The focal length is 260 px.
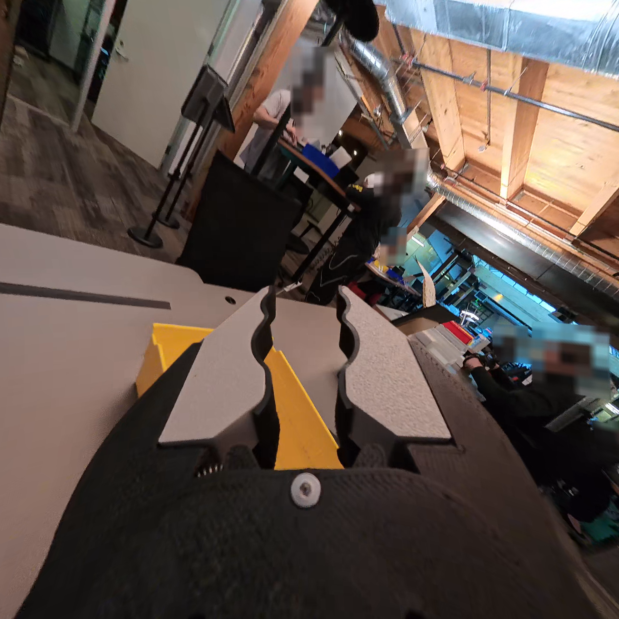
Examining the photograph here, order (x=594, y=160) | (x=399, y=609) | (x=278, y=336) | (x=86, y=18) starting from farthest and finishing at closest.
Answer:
(x=86, y=18) → (x=594, y=160) → (x=278, y=336) → (x=399, y=609)

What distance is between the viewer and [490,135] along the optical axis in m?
4.208

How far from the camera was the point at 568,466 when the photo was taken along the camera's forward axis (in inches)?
50.96

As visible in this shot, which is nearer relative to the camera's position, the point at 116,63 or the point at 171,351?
the point at 171,351

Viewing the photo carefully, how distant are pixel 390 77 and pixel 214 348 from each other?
4.684m

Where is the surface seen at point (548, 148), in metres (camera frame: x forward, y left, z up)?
(3.620, -3.333, 2.245)

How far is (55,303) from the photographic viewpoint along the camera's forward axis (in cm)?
38.5

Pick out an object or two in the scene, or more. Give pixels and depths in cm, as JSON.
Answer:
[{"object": "yellow bin", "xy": [294, 412], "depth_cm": 42.4}]

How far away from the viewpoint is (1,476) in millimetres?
230

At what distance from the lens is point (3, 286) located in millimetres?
354

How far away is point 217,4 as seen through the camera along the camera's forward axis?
9.439 ft

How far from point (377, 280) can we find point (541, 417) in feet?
11.518

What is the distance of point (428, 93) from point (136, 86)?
152.53 inches

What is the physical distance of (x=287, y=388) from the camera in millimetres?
442

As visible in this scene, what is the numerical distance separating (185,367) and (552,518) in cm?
450.5

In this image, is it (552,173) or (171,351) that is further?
(552,173)

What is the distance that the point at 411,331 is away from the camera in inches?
37.17

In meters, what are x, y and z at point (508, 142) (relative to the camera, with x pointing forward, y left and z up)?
(3.427, -2.631, 2.210)
